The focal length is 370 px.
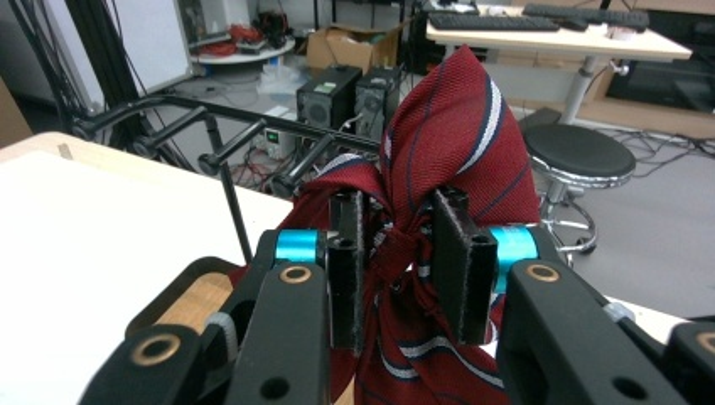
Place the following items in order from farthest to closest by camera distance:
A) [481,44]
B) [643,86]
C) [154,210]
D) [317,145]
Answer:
[643,86]
[481,44]
[154,210]
[317,145]

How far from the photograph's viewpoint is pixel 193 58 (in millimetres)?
2484

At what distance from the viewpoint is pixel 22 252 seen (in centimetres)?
38.3

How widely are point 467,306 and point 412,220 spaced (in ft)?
0.092

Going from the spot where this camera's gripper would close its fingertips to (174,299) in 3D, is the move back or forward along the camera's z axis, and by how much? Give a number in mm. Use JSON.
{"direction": "forward", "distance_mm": 210}

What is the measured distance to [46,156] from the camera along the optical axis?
20.99 inches

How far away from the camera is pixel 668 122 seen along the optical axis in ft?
6.696

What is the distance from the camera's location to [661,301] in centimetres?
116.5

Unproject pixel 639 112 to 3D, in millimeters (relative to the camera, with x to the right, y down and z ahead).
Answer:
(1601, -508, 2060)

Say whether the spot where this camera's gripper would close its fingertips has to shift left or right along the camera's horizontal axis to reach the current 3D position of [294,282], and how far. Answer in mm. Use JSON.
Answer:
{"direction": "left", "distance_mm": 20}

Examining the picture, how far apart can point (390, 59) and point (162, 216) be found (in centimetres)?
237.5

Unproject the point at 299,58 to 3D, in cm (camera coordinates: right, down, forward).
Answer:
(-46.9, -115.8, 295.2)

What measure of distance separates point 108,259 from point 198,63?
2528mm

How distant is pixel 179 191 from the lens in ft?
1.645

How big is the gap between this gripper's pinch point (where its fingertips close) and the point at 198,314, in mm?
266

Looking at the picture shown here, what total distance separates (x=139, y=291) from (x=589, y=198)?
5.696 feet

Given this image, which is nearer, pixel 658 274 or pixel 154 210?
pixel 154 210

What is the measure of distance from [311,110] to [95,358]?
4.406ft

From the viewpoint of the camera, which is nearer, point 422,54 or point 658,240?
point 658,240

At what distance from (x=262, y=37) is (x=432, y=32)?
6.340ft

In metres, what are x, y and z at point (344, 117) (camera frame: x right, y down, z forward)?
(-0.057, -0.381, 1.656)

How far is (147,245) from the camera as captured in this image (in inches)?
15.52

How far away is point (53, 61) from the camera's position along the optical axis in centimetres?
101.5

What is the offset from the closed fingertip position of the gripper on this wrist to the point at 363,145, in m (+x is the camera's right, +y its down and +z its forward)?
(-0.006, -0.037, 0.085)

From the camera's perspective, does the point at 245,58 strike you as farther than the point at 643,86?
Yes

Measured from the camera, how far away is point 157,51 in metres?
2.107

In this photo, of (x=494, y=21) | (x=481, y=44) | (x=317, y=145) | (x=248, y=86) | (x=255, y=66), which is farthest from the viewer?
(x=255, y=66)
